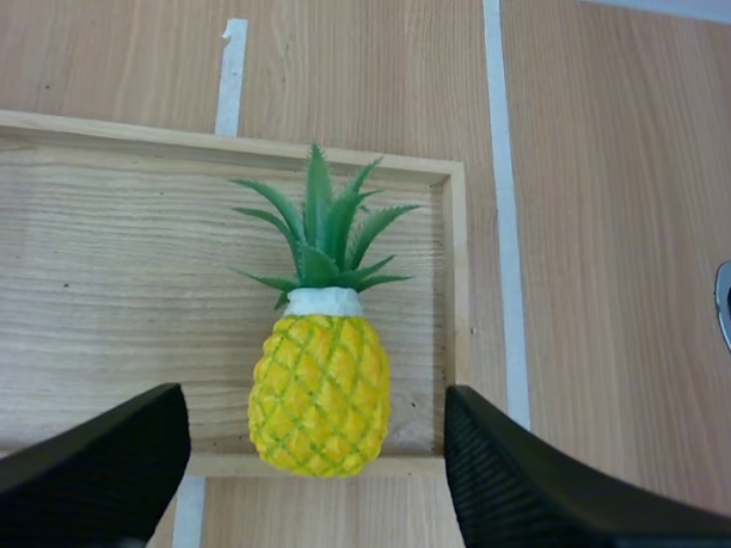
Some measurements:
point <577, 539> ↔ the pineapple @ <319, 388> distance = 4.8 inches
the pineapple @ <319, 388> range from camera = 6.6 inches
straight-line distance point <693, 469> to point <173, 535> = 10.8 inches
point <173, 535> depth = 8.1 inches
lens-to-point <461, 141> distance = 11.0 inches
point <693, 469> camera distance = 10.0 inches
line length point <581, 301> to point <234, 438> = 8.0 inches
